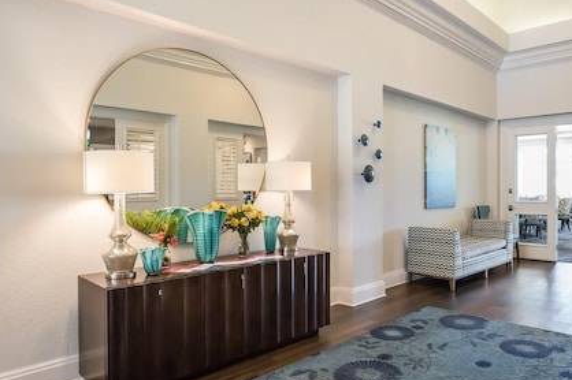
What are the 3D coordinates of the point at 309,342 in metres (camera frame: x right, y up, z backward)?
(0.21, -1.25, -3.55)

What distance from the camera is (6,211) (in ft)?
9.08

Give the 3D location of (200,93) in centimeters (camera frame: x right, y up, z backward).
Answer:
(-66, 77, -358)

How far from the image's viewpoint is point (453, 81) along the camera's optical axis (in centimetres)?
612

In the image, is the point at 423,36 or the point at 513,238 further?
the point at 513,238

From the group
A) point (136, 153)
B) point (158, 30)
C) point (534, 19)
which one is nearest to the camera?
point (136, 153)

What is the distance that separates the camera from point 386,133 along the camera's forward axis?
5.41 meters

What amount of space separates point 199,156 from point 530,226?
6.14 meters

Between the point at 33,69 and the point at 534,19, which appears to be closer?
the point at 33,69

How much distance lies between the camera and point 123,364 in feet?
8.65

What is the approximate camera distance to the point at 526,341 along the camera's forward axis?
329cm

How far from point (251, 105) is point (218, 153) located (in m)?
0.54

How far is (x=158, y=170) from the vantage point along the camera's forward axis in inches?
131

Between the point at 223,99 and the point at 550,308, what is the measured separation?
3.84 m

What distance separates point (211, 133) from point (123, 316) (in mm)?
1611

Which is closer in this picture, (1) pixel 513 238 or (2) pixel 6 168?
(2) pixel 6 168

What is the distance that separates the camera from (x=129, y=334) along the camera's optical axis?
2654mm

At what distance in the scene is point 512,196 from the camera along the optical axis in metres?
7.35

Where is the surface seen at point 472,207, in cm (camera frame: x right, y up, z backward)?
(324, -30, -718)

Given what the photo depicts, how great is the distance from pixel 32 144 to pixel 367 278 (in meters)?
3.35

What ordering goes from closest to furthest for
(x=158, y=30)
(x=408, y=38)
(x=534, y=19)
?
(x=158, y=30) < (x=408, y=38) < (x=534, y=19)

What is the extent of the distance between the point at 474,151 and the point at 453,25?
2.43 metres

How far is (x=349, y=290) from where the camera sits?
460 cm
